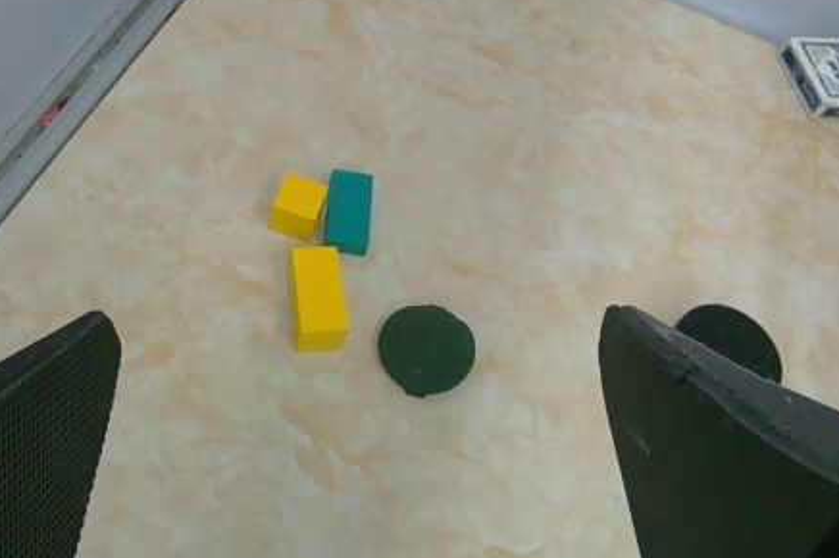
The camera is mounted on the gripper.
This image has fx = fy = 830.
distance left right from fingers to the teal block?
0.7 centimeters to the left
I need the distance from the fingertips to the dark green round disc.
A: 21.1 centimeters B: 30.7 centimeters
B
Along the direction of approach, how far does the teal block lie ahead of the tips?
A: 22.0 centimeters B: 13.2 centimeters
A
